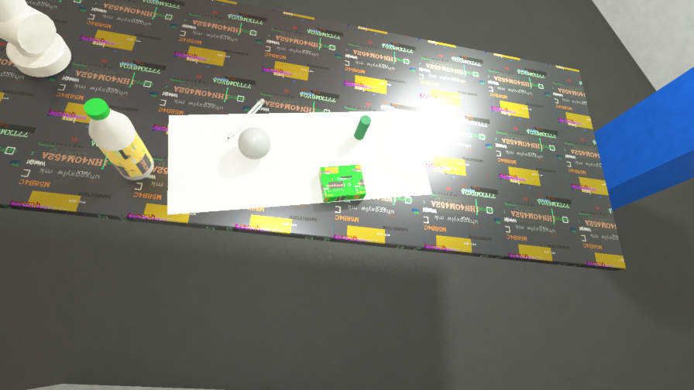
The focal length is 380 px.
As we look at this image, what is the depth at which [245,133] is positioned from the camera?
2.422 feet

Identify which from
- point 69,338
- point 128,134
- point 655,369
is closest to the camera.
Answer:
point 128,134

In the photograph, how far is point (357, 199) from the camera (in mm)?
799

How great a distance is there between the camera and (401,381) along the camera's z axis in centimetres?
157.6

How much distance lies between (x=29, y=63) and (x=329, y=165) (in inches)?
24.12

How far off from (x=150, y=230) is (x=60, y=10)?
974 mm

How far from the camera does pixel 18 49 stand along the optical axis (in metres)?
0.72

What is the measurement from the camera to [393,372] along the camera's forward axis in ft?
5.19

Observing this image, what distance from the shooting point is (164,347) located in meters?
1.45

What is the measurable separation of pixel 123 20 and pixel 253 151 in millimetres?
457

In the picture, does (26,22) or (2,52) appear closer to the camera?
(26,22)

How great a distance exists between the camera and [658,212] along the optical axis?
7.190ft

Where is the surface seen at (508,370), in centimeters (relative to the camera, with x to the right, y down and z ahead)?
(71.5, 77.7, 168.1)

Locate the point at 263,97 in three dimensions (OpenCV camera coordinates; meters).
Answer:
(-0.186, -0.217, 0.848)

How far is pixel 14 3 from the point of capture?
64.6cm

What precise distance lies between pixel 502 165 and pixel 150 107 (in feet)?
2.61

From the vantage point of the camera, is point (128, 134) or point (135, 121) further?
point (135, 121)

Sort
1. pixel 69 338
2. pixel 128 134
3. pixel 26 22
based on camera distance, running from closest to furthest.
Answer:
pixel 128 134, pixel 26 22, pixel 69 338

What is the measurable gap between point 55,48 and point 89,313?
1093mm

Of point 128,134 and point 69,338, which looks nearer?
point 128,134

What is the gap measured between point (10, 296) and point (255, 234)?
917 mm

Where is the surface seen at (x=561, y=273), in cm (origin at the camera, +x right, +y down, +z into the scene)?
(108.5, 39.7, 191.6)

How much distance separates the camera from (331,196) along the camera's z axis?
2.496 ft
